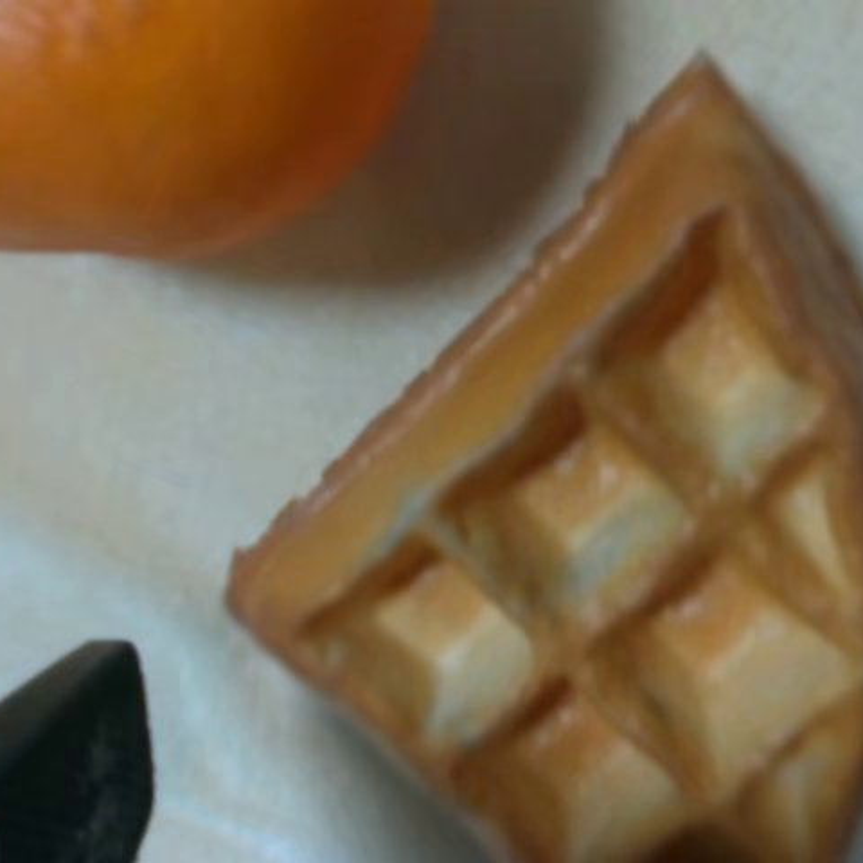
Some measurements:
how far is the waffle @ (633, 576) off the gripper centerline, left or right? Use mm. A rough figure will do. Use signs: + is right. 8
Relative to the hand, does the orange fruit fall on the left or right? left
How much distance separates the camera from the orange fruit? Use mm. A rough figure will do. 98
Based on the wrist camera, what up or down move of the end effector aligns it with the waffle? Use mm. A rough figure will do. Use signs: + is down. -18
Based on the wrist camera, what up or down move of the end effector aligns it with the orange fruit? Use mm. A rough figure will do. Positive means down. -63
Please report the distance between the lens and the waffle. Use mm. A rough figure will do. 110
